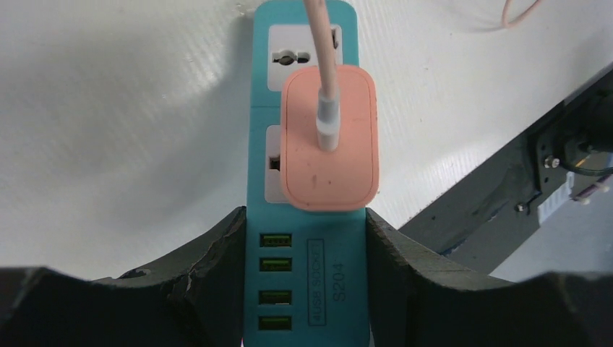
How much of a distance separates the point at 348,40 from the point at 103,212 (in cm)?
14.8

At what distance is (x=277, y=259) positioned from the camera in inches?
4.68

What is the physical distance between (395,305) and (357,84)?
0.076m

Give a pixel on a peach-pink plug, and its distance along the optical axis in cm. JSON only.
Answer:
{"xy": [347, 170], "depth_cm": 11.0}

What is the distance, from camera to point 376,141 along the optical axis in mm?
113

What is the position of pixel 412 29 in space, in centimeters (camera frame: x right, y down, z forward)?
(7.0, -10.2, 21.6)

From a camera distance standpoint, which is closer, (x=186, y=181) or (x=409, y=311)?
(x=409, y=311)

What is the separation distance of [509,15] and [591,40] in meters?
0.128

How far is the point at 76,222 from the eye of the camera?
156mm

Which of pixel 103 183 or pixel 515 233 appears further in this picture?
pixel 515 233

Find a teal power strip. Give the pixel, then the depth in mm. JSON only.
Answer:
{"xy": [303, 290], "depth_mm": 117}

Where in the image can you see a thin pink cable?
(319, 43)

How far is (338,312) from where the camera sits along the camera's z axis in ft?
0.378

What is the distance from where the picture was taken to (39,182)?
0.479 feet

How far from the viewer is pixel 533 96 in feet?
0.948

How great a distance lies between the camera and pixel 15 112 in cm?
13.7

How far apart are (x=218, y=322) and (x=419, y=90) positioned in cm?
20.5

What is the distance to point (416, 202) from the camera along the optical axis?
0.256m

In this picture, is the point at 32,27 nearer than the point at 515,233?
Yes

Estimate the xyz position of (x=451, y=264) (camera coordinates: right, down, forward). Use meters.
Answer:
(0.037, 0.023, 0.082)
